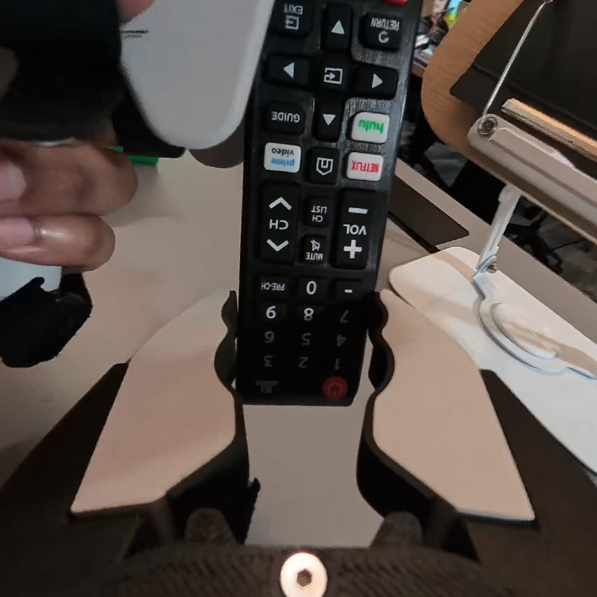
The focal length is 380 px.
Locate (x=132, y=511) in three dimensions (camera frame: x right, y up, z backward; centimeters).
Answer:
(-2.7, -3.5, -6.1)

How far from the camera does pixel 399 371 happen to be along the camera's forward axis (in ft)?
0.300

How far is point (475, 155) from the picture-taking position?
0.252 m

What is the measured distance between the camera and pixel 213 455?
0.230ft

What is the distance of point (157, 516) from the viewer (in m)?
0.061

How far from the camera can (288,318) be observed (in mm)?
124

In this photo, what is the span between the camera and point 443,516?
2.43 inches

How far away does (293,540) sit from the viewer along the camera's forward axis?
0.163 m

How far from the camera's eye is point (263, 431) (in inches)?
7.72

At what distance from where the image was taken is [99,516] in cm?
6.1
